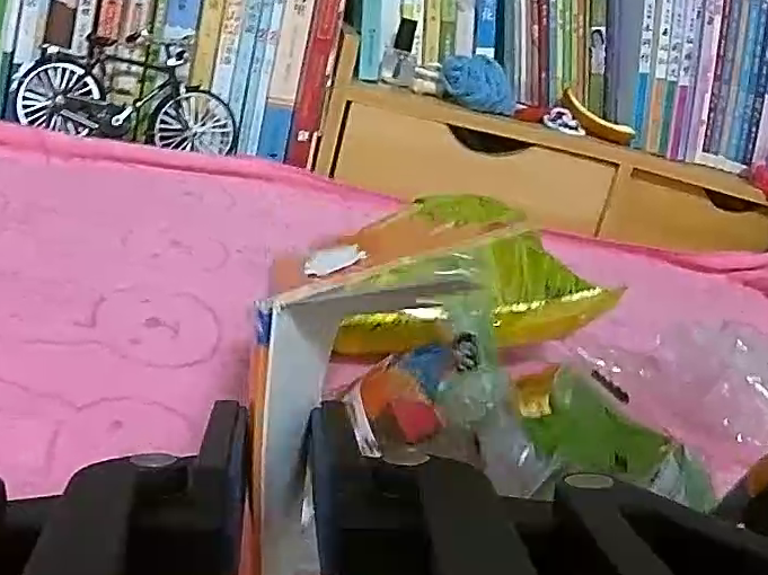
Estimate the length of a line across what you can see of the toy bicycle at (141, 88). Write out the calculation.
Real span ≈ 16.6 cm
Edges: (17, 75), (225, 98)
Span in the image = √((225 - 17)² + (98 - 75)²) = 209 px
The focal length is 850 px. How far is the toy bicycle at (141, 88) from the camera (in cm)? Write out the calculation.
Depth = focal length × real span / span in the image = 850 × 16.6 / 209 = 67.5 cm
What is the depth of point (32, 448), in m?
0.286
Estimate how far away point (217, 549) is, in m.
0.094
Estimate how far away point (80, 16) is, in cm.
65.5
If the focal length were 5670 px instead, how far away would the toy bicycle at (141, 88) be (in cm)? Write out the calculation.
Depth = focal length × real span / span in the image = 5670 × 16.6 / 209 = 450.3 cm
